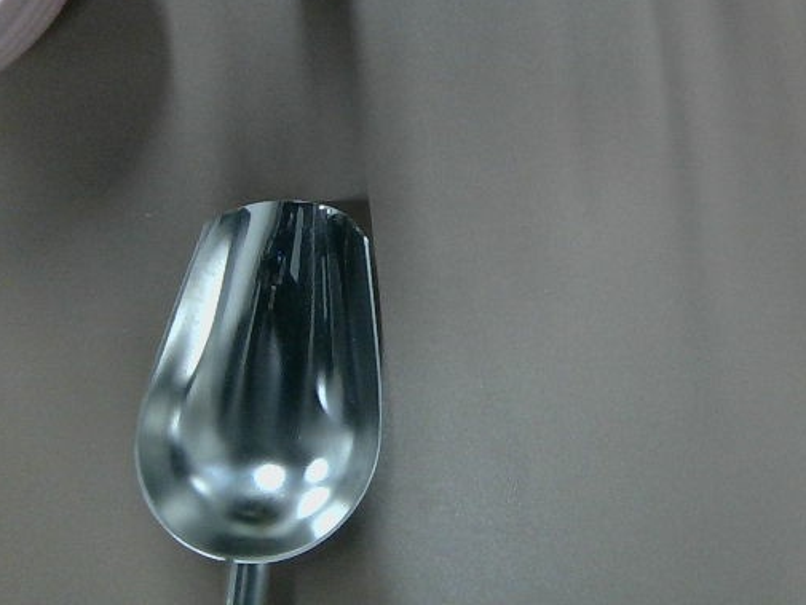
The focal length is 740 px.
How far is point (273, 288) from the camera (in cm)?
31.1
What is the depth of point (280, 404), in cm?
30.5
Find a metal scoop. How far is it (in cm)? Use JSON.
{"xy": [264, 390], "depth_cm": 30.5}
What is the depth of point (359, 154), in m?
0.338
